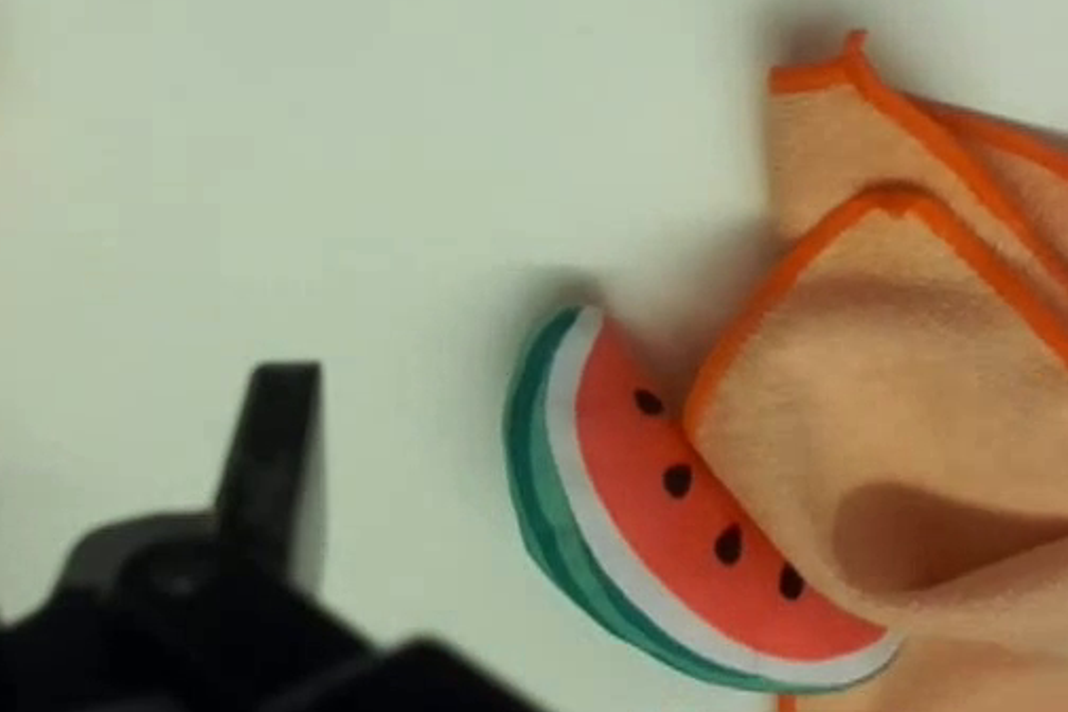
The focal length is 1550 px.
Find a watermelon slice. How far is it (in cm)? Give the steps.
Pixel: (668, 518)
Endpoints: (517, 374), (795, 693)
Span in pixels = √((795 − 517)² + (693 − 374)²) = 423 px
Real span ≈ 11.0 cm
Depth = focal length × real span ÷ span in pixels = 1550 × 11.0 ÷ 423 = 40.3 cm
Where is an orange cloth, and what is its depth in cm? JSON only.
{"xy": [975, 388], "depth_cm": 37.8}
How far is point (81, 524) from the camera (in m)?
0.438
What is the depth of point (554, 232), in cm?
39.5
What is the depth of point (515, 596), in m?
0.451
